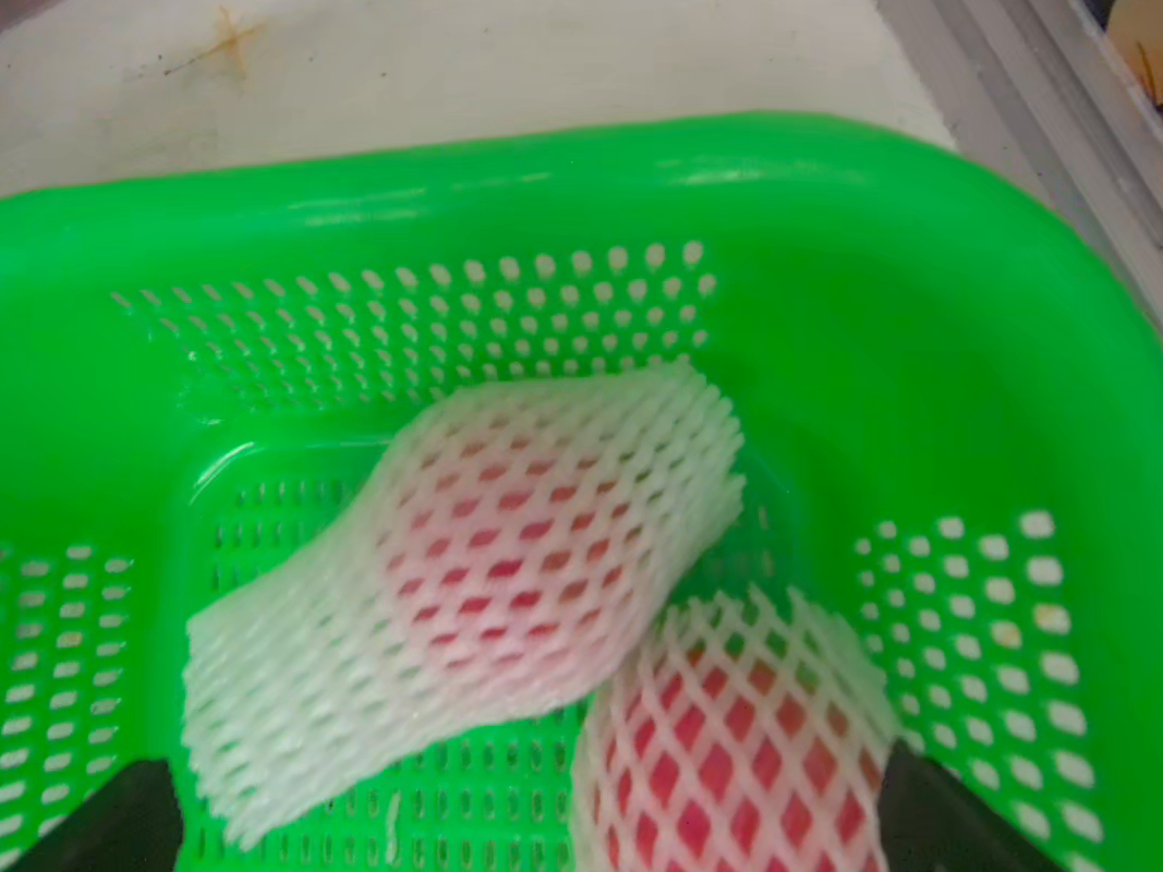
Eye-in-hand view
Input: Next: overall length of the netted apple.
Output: ~5.3 in
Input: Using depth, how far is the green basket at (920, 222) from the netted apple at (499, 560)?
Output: ~3.8 in
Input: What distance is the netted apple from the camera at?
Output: ~5.7 in
